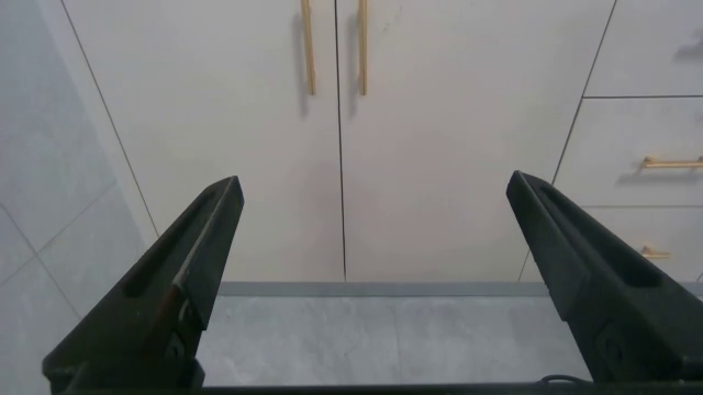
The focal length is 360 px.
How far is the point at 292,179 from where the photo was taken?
0.643 metres

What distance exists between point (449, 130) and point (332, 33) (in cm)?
23.9

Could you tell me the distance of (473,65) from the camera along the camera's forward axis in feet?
1.736

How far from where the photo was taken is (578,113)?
0.574 m

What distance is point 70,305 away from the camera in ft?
1.730

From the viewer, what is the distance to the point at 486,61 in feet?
1.726

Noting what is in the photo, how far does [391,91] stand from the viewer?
552 mm

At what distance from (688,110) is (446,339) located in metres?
0.618

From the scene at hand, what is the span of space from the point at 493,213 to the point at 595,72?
0.284 metres

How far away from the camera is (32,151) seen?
0.464 meters

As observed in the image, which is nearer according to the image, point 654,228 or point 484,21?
point 484,21

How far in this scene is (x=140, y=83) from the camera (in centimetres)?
53.8

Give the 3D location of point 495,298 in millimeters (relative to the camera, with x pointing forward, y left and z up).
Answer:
(874, -360, -240)

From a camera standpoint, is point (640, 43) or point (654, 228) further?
point (654, 228)

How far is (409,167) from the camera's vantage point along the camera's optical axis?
2.070 feet

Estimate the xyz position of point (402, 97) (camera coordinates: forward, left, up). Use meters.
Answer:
(0.557, -0.083, 0.162)

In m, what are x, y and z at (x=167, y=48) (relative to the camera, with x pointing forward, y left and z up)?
(0.511, 0.260, 0.219)

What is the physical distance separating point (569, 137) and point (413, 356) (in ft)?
1.762

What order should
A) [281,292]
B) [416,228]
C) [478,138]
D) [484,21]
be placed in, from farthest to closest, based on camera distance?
1. [281,292]
2. [416,228]
3. [478,138]
4. [484,21]

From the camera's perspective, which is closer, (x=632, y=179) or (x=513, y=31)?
(x=513, y=31)

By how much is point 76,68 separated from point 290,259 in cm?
48.5

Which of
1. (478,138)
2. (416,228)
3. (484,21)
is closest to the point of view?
(484,21)

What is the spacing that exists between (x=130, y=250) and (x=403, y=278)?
55.3cm
